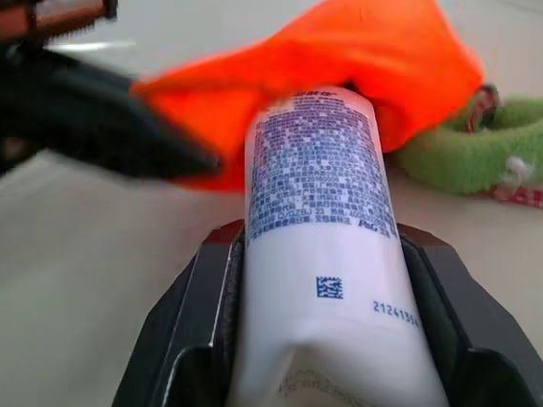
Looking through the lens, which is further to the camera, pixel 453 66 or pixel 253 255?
pixel 453 66

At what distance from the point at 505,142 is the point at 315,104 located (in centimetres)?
8.8

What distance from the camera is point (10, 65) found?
11.1cm

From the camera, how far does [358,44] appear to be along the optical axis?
0.384 feet

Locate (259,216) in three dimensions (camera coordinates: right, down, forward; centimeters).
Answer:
(-0.2, 0.3, 7.8)

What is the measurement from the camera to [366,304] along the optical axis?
0.060 metres

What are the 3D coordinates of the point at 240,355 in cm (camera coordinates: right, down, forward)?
(-0.5, 2.5, 6.1)

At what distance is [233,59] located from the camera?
111 mm

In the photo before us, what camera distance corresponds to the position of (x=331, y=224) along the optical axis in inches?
2.75

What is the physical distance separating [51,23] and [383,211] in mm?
120

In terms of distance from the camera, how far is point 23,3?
0.376 feet

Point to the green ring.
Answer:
[498, 143]

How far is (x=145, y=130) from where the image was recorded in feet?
0.344

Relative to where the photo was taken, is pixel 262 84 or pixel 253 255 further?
pixel 262 84

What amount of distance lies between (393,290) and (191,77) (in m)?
0.081

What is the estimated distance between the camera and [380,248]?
69 mm

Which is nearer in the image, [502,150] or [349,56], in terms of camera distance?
[349,56]
